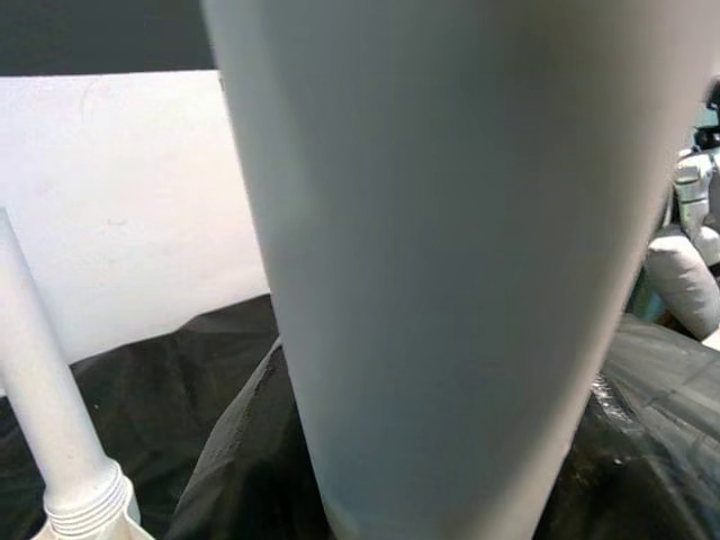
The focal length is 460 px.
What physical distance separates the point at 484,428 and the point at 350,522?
0.02 meters

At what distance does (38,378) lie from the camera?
27.5 cm

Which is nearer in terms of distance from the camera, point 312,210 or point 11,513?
point 312,210

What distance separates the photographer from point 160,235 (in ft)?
1.67

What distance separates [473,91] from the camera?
39 mm

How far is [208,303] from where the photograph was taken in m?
0.57

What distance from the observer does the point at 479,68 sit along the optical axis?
0.126ft

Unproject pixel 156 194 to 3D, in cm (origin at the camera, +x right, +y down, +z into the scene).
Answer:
(-22.6, -8.6, 49.2)

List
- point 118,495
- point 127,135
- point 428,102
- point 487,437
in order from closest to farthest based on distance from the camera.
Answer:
point 428,102 → point 487,437 → point 118,495 → point 127,135

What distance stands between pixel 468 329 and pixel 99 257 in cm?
51.4

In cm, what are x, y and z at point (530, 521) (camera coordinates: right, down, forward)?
(2.4, 3.6, 6.5)

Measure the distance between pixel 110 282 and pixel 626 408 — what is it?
52.7 centimetres

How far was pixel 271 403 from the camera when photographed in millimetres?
67

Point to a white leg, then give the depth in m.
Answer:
(449, 270), 0.050 m

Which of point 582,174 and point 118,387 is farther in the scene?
point 118,387

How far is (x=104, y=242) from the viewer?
474 millimetres

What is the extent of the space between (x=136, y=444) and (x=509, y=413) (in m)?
0.45

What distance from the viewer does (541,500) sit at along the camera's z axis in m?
0.07
